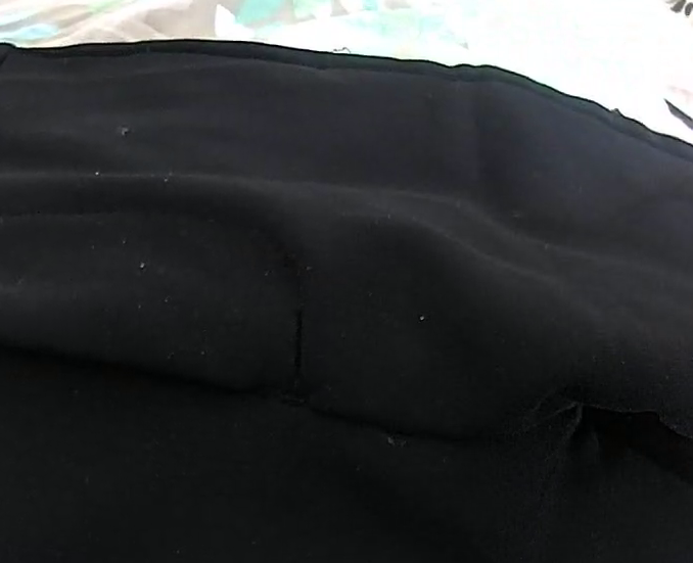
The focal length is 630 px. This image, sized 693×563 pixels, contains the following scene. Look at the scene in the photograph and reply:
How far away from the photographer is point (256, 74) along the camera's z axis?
0.24m

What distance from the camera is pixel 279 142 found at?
0.649 feet

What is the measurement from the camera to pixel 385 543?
10.6 centimetres

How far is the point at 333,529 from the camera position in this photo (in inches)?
4.19

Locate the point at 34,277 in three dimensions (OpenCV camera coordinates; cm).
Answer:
(-6.6, -0.3, 12.4)

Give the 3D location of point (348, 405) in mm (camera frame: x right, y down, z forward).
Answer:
(0, 23, 119)

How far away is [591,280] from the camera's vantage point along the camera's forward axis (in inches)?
5.60

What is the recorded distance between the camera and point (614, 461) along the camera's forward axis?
126mm

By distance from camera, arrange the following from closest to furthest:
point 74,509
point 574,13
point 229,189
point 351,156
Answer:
point 74,509 < point 229,189 < point 351,156 < point 574,13

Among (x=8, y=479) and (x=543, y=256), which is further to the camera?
(x=543, y=256)

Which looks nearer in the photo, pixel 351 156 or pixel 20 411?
pixel 20 411

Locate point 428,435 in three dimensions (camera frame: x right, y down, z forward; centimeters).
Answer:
(1.6, 2.9, 11.9)

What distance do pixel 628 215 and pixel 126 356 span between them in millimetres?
167

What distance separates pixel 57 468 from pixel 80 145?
104 millimetres

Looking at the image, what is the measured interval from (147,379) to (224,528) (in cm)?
3.5

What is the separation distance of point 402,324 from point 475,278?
17 mm

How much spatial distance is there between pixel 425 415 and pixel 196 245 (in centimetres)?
5.7

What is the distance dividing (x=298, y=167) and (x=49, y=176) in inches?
2.89

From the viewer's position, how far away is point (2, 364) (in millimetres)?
117

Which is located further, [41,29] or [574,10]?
[574,10]

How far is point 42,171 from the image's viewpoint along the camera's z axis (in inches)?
6.40

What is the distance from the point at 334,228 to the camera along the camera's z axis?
0.13m

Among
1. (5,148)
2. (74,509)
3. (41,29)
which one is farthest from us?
(41,29)
